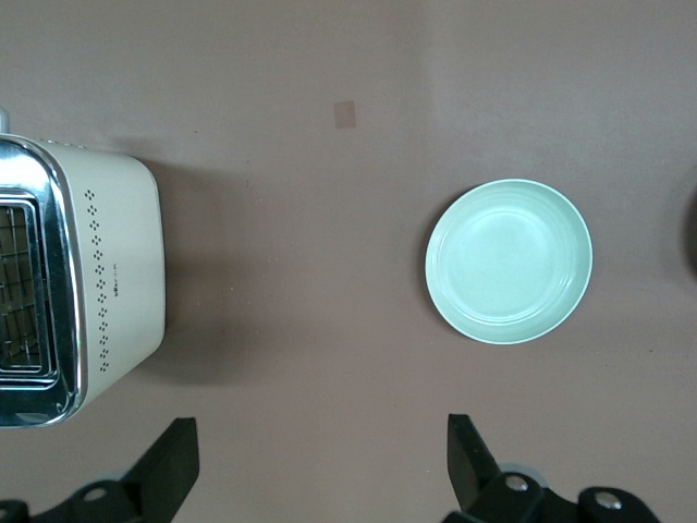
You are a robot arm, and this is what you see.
Can you confirm the pale mint-green plate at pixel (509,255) lies to the right of the end effector? -> Yes
Estimate the camera's range to the pale mint-green plate. In cm, please. -> 51.4cm
